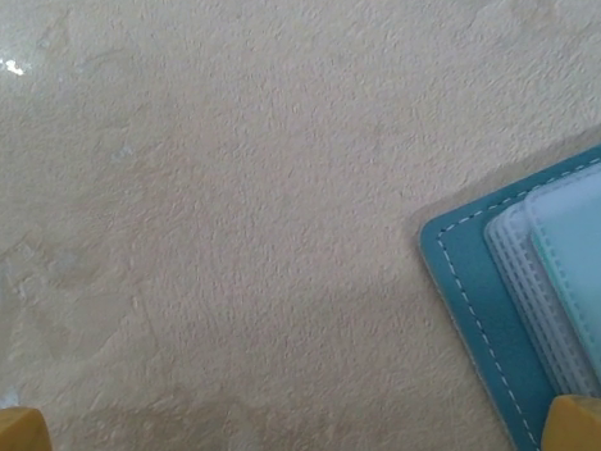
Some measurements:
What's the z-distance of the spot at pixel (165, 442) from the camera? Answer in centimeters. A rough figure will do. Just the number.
11
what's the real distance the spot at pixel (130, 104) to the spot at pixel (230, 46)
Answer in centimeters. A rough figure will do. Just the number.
3
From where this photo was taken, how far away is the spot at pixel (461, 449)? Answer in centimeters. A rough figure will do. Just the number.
10
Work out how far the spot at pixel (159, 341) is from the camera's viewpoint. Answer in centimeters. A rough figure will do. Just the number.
11
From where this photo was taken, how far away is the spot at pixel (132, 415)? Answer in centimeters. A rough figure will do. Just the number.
11
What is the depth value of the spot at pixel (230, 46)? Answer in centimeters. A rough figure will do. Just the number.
12
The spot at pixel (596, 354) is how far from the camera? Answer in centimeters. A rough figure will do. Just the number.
9
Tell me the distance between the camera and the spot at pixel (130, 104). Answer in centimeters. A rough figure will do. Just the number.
12
